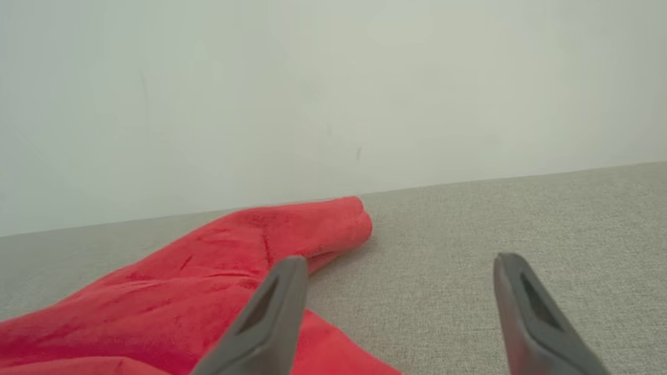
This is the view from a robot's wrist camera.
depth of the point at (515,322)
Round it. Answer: The camera is 8 centimetres from the point at (515,322).
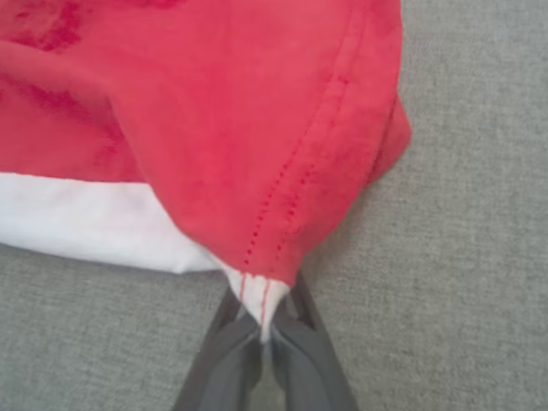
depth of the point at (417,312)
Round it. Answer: The camera is 10 centimetres from the point at (417,312).
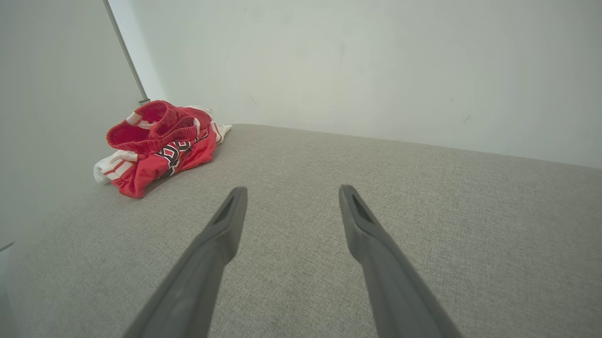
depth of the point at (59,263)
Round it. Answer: The camera is 26 centimetres from the point at (59,263).
